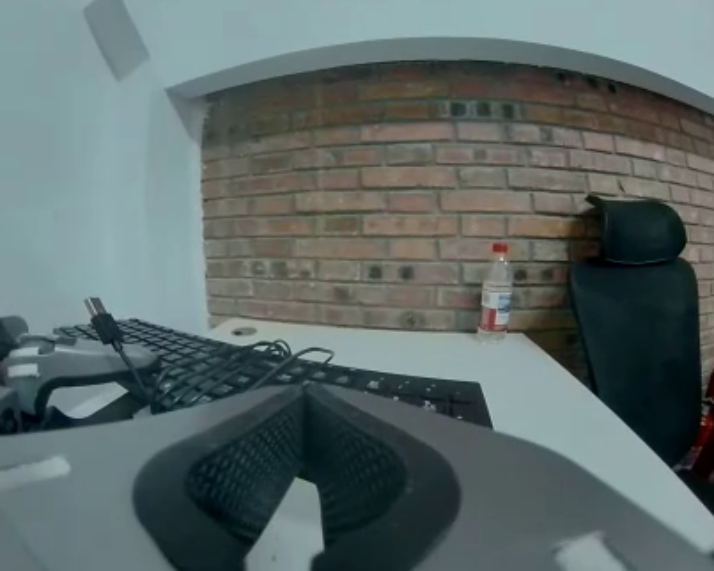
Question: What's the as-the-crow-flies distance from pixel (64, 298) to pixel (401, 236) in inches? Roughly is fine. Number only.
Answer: 34

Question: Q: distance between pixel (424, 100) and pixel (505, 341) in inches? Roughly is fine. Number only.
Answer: 26

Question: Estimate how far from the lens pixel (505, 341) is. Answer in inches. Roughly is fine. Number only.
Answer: 26

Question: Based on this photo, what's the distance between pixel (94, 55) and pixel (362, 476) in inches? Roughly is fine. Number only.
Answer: 39

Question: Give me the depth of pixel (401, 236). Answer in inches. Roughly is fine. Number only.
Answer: 27

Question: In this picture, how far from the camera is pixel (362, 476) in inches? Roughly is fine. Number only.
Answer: 3

